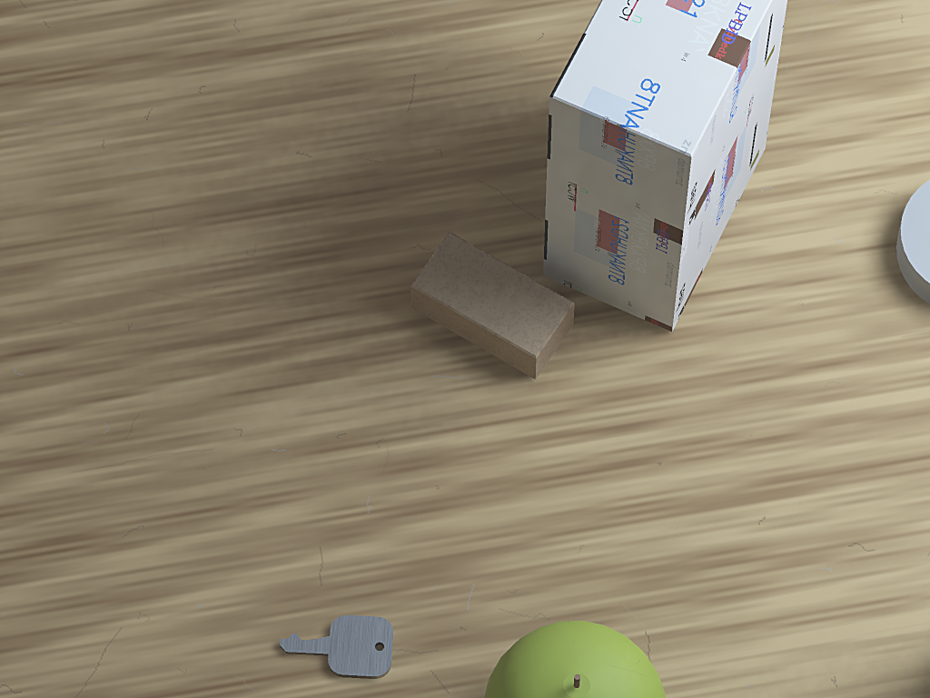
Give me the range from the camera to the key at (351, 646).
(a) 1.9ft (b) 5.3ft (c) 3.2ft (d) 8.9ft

b

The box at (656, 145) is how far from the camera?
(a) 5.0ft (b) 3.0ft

a

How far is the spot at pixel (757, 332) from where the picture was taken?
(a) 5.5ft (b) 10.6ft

a

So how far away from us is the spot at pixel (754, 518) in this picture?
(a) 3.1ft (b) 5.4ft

b

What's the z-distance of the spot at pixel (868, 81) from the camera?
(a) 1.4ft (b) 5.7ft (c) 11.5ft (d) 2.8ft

b

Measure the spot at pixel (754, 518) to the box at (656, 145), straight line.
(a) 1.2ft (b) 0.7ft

b

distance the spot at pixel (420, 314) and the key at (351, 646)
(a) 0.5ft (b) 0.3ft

a

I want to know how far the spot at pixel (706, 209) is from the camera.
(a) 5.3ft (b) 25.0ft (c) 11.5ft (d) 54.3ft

a

